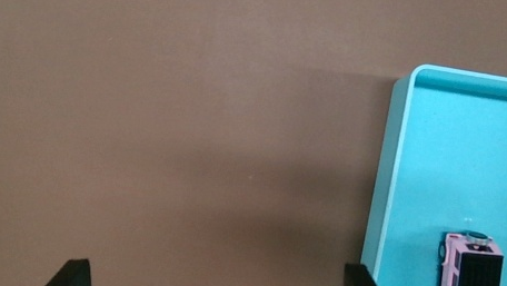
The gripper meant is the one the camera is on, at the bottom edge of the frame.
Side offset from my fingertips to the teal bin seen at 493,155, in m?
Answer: It comes to 0.293 m right.
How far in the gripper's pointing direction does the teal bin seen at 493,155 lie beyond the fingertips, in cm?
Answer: The teal bin seen at 493,155: 32.3 cm.
